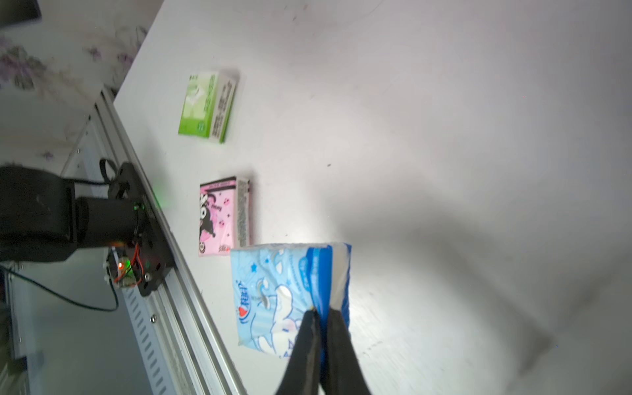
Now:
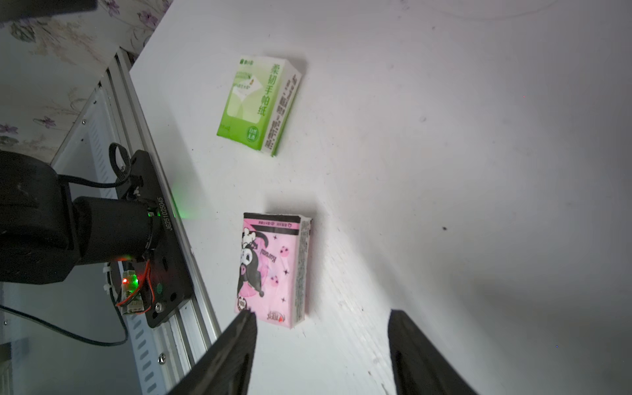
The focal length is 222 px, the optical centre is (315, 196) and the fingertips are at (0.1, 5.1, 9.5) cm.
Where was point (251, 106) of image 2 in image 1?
[199, 107]
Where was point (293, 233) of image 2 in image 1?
[231, 188]
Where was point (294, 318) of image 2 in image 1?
[237, 246]
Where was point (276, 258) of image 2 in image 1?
[221, 208]
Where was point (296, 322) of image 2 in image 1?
[239, 248]
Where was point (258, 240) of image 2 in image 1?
[209, 199]
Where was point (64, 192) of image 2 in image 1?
[70, 192]
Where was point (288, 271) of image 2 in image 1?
[230, 214]
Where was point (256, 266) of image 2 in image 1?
[209, 217]
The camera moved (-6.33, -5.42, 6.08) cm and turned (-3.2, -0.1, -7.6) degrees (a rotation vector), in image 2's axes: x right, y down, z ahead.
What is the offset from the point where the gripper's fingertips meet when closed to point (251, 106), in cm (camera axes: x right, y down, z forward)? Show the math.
Same point in image 1: (199, 107)
Lens distortion: small
Without the rotation = (199, 107) rotated by (3.2, 0.1, 7.6) degrees = (210, 77)
Parallax in x = 210 - 251 = -41 px
Pixels from centre = 210 - 315 = -105 px
Depth = (focal length * move right - pixels from centre * move ahead) / parallax = (222 * (-6.33) - (-105) * 6.08) / (-41) = (-1405.26 - (-638.4)) / (-41) = -766.86 / (-41) = 18.7 cm
Right of the camera ~ -5.4 cm
Down from the camera ~ -7.2 cm
From the fingertips = (right, down, depth) - fingertips = (-5.4, -7.2, 18.7) - (0.1, 5.1, 9.5) = (-5.5, -12.3, 9.2) cm
Would closing now pinch that exact spot? no
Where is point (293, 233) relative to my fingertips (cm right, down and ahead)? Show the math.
Same point in image 1: (231, 188)
Lens distortion: small
Without the rotation = (231, 188) rotated by (3.2, 0.1, 7.6) degrees = (234, 165)
Parallax in y = 165 - 233 = -68 px
Pixels from centre = 165 - 196 = -31 px
Depth = (focal length * move down - pixels from centre * move ahead) / parallax = (222 * (-5.42) - (-31) * 6.08) / (-68) = (-1203.24 - (-188.48)) / (-68) = -1014.76 / (-68) = 14.9 cm
Right of the camera ~ -1.5 cm
Down from the camera ~ 2.3 cm
From the fingertips = (right, down, depth) - fingertips = (-1.5, 2.3, 14.9) - (0.1, 5.1, 9.5) = (-1.6, -2.8, 5.4) cm
Would closing now pinch that exact spot? no
